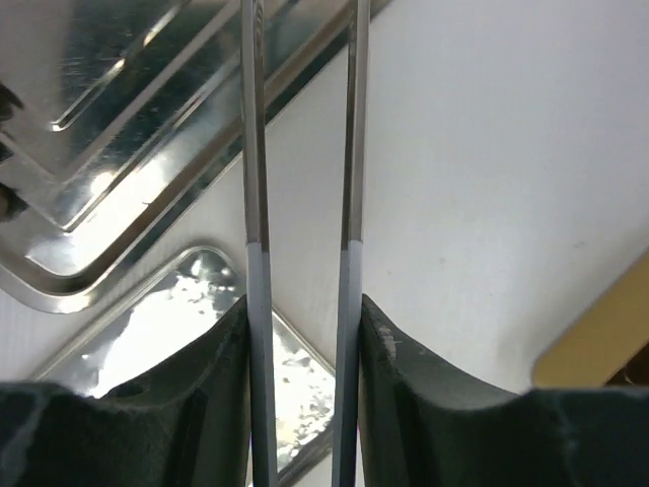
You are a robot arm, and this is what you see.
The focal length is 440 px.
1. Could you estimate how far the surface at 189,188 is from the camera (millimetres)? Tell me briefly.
The surface at 189,188 lies at roughly 274 millimetres from the camera.
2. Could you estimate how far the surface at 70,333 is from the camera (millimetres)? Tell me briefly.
The surface at 70,333 lies at roughly 273 millimetres from the camera.
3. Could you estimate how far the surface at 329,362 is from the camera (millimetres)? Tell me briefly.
The surface at 329,362 lies at roughly 323 millimetres from the camera.
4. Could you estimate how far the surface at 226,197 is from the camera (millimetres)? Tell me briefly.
The surface at 226,197 lies at roughly 287 millimetres from the camera.
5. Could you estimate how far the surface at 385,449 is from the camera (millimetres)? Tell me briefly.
The surface at 385,449 lies at roughly 78 millimetres from the camera.
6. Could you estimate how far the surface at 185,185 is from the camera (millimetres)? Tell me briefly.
The surface at 185,185 lies at roughly 275 millimetres from the camera.
